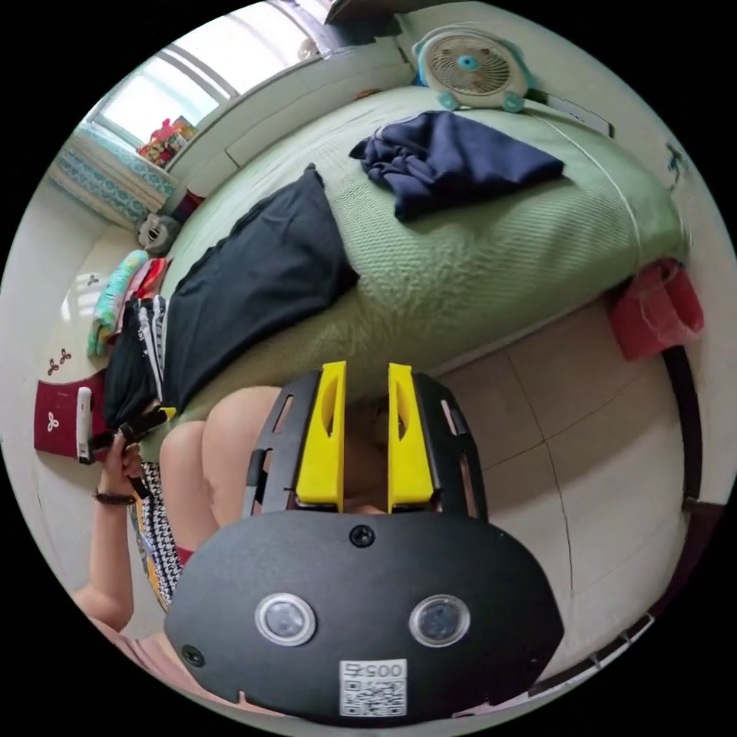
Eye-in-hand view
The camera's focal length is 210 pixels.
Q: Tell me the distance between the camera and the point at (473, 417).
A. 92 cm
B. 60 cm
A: B
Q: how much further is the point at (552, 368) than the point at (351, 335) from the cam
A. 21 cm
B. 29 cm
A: B
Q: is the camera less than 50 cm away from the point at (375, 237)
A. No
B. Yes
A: B
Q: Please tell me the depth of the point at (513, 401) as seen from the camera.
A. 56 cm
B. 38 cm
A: A
